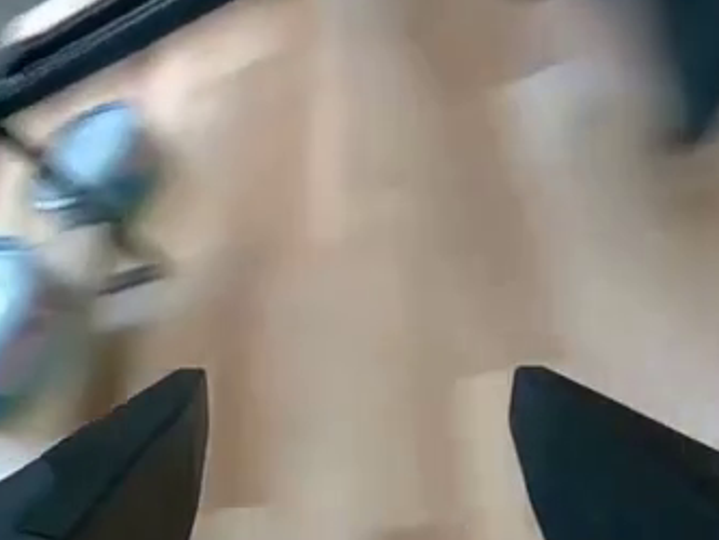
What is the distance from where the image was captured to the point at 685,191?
0.266 metres

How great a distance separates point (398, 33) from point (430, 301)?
7.15 inches

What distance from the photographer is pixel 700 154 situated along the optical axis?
10.69 inches

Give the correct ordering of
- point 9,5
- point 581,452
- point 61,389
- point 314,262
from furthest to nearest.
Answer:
1. point 9,5
2. point 314,262
3. point 61,389
4. point 581,452

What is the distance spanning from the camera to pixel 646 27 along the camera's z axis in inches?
8.76

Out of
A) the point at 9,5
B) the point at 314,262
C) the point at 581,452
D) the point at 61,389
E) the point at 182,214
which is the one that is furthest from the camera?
the point at 9,5

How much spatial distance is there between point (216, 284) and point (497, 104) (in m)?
0.161

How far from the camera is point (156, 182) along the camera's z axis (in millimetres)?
414

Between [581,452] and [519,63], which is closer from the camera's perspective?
[581,452]

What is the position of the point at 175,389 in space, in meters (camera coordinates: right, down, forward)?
(-0.025, 0.016, 0.094)

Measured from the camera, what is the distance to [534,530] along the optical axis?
0.731 feet

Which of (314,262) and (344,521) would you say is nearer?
(344,521)

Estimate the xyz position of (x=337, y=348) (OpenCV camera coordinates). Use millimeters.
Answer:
(-10, 33, 295)

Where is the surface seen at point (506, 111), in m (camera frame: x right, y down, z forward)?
(0.066, -0.073, 0.328)

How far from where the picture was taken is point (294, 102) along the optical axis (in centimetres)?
40.5

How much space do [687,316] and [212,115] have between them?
0.992 ft

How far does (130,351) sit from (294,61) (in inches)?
7.95

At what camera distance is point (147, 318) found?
14.11 inches

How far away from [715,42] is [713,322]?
88mm

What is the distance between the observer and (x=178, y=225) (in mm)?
390

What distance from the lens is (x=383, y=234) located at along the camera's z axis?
1.047 feet

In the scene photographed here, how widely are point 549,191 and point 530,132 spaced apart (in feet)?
0.117

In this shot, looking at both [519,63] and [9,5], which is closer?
[519,63]
